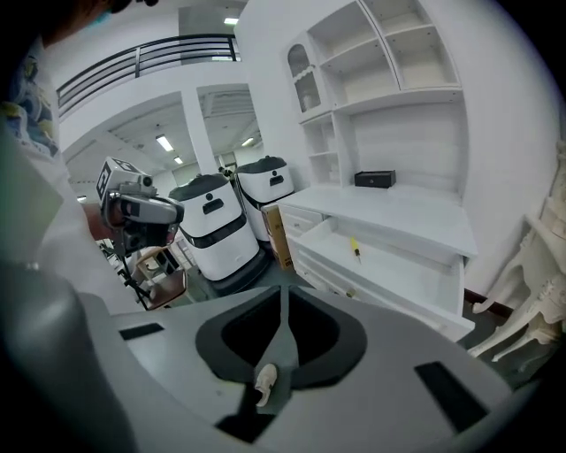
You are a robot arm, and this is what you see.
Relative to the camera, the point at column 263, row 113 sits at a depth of one hundred forty-four centimetres.
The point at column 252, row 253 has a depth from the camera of one hundred nineteen centimetres.
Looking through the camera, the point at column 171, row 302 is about sixty-eight centimetres away.
